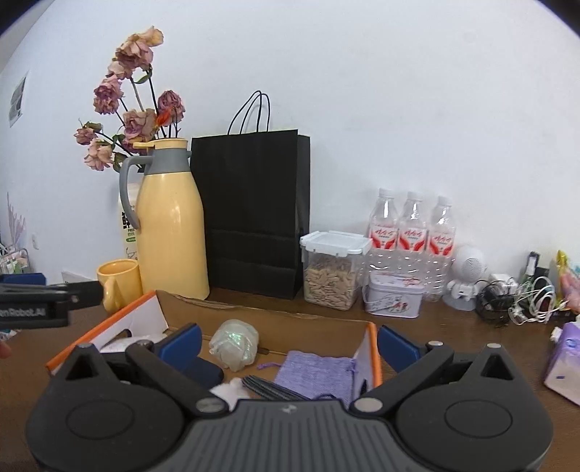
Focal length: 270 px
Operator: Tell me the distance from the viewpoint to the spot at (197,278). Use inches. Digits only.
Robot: 19
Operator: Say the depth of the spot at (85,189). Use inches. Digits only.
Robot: 31
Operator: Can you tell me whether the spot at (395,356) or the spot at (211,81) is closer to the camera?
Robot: spot at (395,356)
